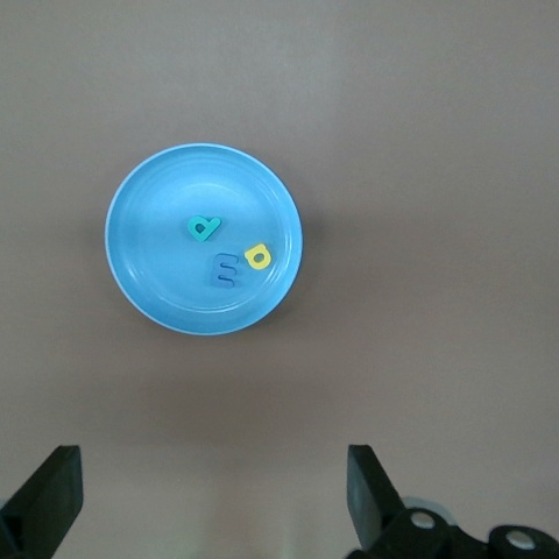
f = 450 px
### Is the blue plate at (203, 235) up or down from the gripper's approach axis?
up

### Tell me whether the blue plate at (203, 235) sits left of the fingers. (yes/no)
yes

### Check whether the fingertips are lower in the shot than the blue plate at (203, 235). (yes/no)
yes

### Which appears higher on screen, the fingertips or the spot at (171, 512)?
the fingertips

